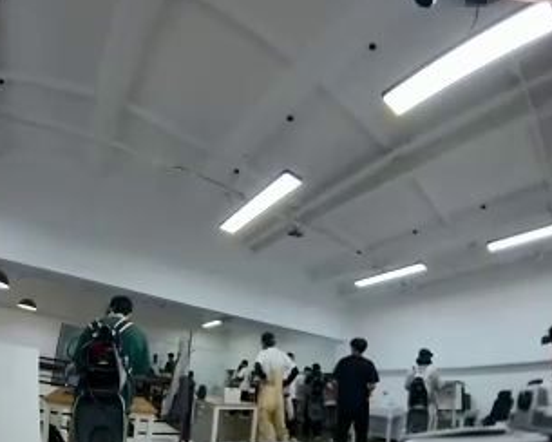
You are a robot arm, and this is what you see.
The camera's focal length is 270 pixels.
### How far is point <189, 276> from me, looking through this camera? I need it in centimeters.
Estimated at 382.2 cm.

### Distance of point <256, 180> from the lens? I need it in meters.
3.583 m from the camera.

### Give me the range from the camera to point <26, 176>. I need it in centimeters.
About 292.1 cm from the camera.

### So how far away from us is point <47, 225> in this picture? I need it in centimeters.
287.6 cm or so.

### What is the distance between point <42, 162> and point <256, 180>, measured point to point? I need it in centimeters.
Somewhere around 290.5 cm.

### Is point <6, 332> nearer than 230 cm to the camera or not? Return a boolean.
False

